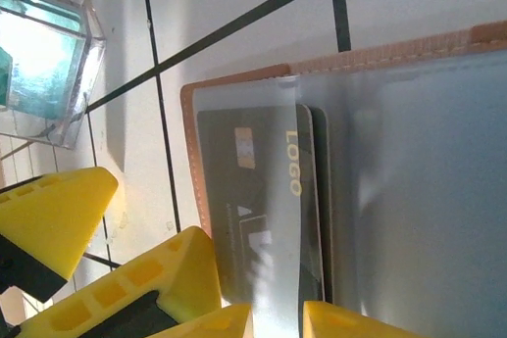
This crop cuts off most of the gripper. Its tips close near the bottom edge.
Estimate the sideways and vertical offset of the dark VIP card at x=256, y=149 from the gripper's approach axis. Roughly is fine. left 1 centimeter, up 3 centimeters
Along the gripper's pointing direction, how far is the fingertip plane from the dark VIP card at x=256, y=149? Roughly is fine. 3 centimeters
